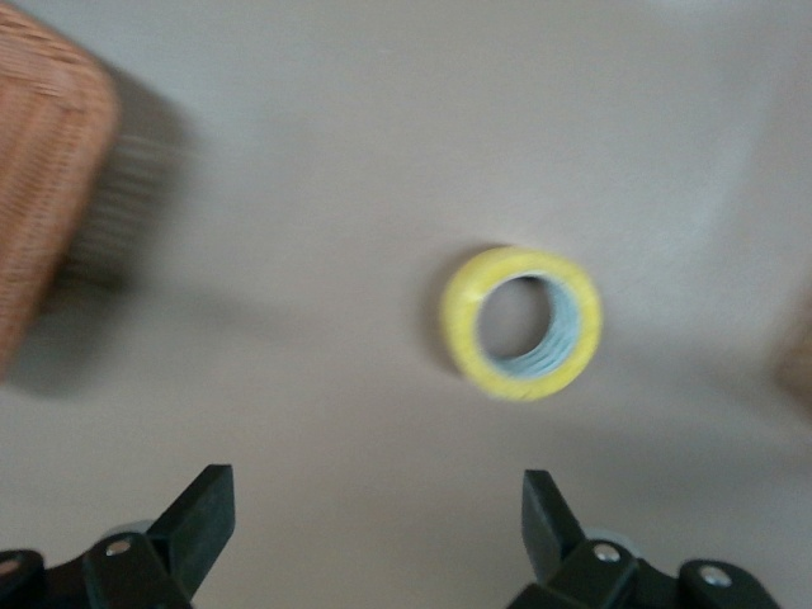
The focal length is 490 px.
Question: How far does the hand need to go straight ahead to be even with the tape at (522, 324) in inches?
Answer: 9.5 inches

Question: Tell me the up/down offset of the wicker basket at (45, 152) relative to the end effector's line of sight in the wrist image. Give it in inches.
Answer: up: 6.1 inches

Question: Left or right of the claw is the tape at (522, 324)?
Answer: right

Question: do i go right to grab the wicker basket at (45, 152)? Return a boolean.
Answer: false

Question: In the direction the fingers point, how far is the wicker basket at (45, 152) ahead of the jaws in inches?
Answer: 7.3 inches

